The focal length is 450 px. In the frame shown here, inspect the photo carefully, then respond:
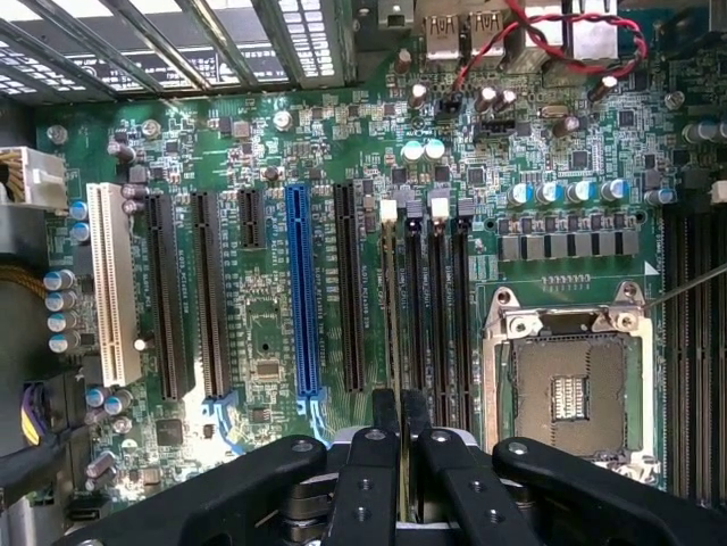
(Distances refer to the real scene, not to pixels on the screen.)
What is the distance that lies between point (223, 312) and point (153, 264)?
0.036 m

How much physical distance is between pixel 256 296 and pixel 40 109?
0.419ft

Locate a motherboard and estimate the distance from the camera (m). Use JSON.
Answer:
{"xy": [262, 308], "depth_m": 0.203}

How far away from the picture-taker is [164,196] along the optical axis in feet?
0.637

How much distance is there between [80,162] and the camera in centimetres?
19.9

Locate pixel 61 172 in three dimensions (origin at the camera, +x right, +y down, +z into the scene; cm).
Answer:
(-13.4, -4.7, 19.6)

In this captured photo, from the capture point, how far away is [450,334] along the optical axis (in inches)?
7.89

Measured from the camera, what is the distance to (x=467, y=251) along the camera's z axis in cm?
19.5

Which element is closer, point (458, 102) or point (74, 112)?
point (458, 102)

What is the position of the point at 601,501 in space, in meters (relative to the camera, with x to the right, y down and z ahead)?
(0.045, 0.042, 0.083)

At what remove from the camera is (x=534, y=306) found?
0.201m

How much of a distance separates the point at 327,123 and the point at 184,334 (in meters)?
0.115

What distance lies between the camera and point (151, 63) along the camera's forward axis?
0.198 metres

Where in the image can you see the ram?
[393, 309]

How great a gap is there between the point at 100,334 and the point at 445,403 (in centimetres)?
15.3

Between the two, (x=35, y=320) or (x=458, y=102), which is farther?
(x=35, y=320)

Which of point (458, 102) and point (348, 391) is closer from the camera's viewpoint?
point (458, 102)

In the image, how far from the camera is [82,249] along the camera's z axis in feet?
0.650

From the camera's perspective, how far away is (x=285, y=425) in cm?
20.7
